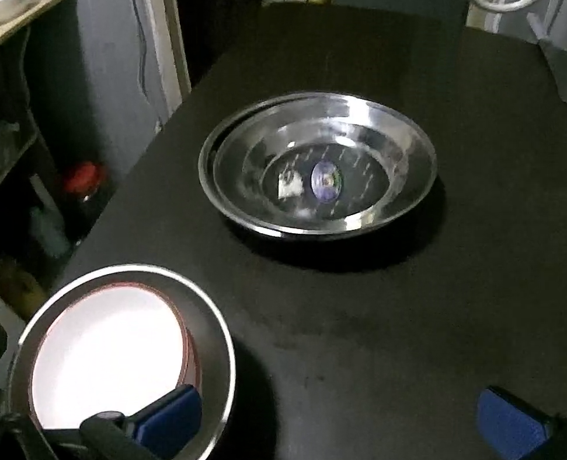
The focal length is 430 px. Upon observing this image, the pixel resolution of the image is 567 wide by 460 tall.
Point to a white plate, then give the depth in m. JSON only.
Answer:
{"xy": [110, 355], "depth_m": 0.186}

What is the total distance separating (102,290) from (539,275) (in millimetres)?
281

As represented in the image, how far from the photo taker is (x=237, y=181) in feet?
1.028

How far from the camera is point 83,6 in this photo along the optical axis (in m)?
0.924

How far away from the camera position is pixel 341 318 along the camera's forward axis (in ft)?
0.846

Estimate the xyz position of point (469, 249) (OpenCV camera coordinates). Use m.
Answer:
(0.130, 0.012, 0.286)

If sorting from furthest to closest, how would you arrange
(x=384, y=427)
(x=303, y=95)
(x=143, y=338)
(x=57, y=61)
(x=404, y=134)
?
(x=57, y=61) → (x=303, y=95) → (x=404, y=134) → (x=384, y=427) → (x=143, y=338)

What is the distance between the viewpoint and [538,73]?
0.463 m

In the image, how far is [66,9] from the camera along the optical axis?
932 mm

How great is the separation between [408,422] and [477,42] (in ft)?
1.692

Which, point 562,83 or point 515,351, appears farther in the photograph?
point 562,83

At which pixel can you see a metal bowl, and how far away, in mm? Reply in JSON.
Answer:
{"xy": [212, 341], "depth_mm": 191}

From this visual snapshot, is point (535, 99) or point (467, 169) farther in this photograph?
point (535, 99)

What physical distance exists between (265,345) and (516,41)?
0.568 meters

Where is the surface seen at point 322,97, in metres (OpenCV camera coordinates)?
(0.031, -0.115, 0.361)

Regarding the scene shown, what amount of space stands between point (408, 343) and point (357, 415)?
55 mm

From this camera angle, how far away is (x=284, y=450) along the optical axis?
20.7cm

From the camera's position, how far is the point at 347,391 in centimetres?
22.7

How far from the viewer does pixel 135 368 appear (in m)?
0.180
